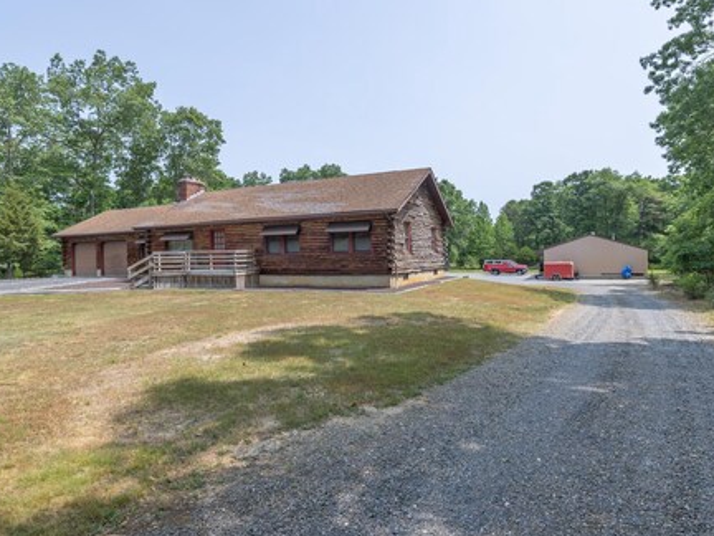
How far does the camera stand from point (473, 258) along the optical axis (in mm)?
60120

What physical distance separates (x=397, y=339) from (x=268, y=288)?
39.5 feet

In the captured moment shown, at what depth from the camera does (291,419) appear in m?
5.10

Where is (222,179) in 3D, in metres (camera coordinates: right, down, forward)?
(-14.04, -9.21, 45.30)

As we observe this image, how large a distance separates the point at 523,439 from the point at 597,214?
66.0m

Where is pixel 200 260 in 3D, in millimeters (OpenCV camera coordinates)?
(-7887, -384, 22003)

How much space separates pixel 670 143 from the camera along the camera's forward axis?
17.7m

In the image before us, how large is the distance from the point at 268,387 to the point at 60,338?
19.7 ft

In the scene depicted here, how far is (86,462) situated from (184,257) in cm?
1857

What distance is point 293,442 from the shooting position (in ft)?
14.9

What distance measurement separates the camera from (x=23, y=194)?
1229 inches

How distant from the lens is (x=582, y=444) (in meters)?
4.51

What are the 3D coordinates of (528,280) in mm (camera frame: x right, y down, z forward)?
(13859, 987, 35987)

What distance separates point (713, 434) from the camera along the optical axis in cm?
475

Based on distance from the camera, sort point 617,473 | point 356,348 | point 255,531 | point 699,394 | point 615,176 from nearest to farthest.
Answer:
point 255,531 → point 617,473 → point 699,394 → point 356,348 → point 615,176

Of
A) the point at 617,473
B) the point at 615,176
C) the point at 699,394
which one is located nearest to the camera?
the point at 617,473

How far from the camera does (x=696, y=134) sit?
15.5 metres

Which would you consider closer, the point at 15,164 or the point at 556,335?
the point at 556,335

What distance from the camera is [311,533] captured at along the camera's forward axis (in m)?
3.04

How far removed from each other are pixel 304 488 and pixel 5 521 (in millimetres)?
2158

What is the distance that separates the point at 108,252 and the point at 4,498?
27735 millimetres

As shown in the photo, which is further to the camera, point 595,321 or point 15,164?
point 15,164

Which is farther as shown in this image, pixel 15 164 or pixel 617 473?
pixel 15 164
